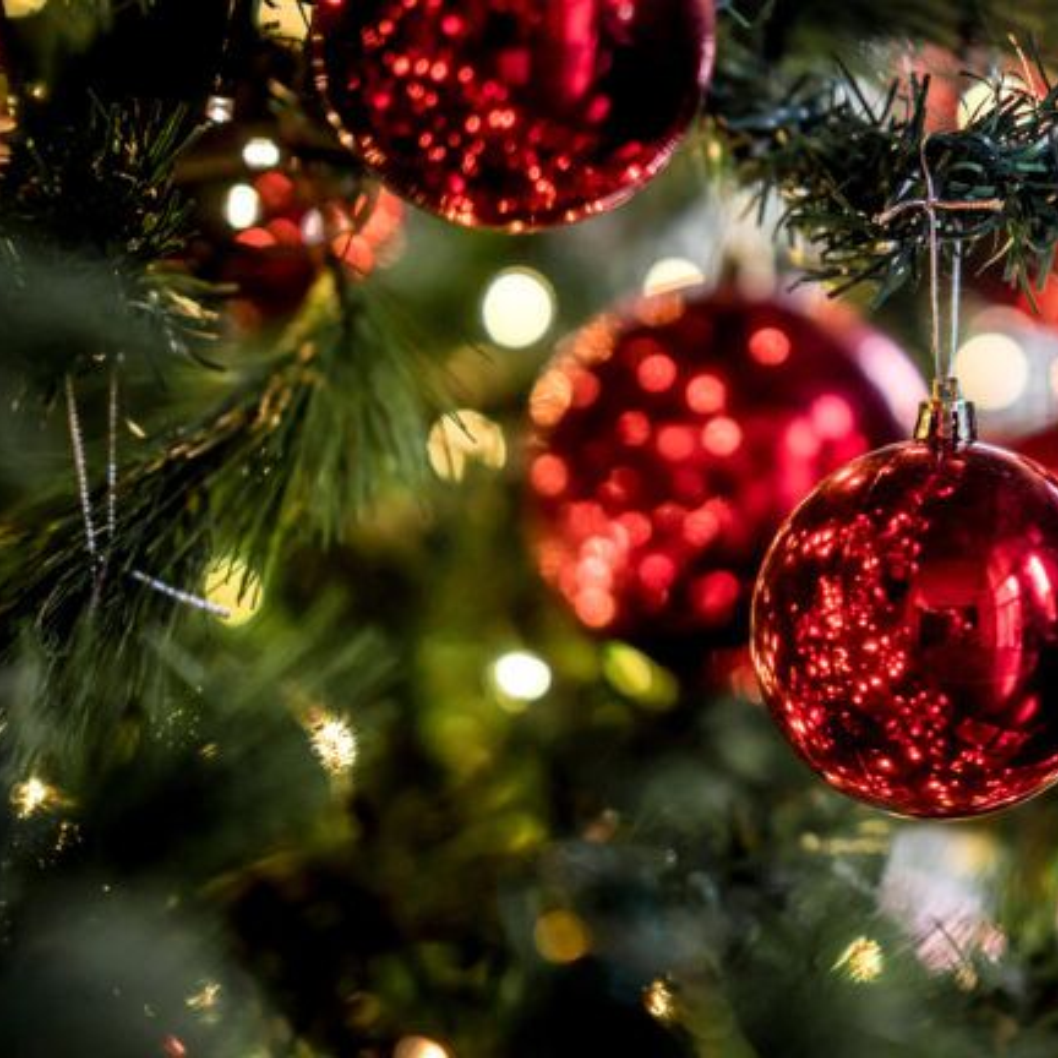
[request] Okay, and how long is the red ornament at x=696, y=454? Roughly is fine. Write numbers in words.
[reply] eighty-nine millimetres
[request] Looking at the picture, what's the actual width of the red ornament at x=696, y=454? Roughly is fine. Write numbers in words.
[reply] sixty-two millimetres
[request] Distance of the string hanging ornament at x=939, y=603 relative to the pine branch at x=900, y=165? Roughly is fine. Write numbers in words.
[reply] seventy-seven millimetres
